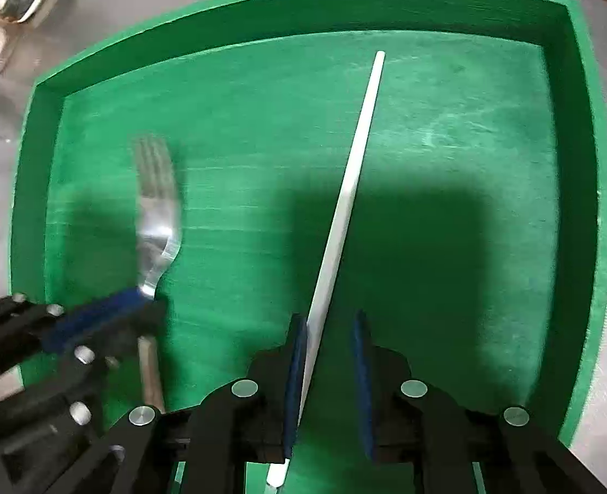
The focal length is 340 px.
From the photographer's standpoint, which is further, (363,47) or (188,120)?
(188,120)

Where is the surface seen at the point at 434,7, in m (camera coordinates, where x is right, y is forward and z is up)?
(0.050, 0.101, 0.095)

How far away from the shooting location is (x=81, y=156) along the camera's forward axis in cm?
18.2

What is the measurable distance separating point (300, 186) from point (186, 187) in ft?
0.190

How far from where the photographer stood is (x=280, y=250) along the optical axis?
0.138 meters

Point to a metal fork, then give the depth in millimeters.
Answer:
[155, 218], 146 millimeters

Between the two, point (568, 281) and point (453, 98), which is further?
point (453, 98)

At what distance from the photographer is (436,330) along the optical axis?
0.390ft

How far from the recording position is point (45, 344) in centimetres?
10.7

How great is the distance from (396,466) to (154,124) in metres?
0.206

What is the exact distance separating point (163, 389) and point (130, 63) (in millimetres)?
186

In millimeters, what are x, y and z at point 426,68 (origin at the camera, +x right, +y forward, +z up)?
(50, 118, 74)

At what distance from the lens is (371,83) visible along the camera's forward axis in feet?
0.412

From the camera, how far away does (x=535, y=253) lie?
0.350 ft

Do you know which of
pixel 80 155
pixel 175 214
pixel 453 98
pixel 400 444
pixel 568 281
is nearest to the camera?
pixel 400 444

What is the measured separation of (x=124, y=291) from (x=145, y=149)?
0.229 feet

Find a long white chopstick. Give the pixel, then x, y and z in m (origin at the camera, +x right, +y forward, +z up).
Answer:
[345, 205], at (0.016, 0.127, 0.016)

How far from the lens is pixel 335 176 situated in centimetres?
13.1

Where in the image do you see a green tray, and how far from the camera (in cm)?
(579,147), 8.5 cm

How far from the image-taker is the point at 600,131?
0.072 m
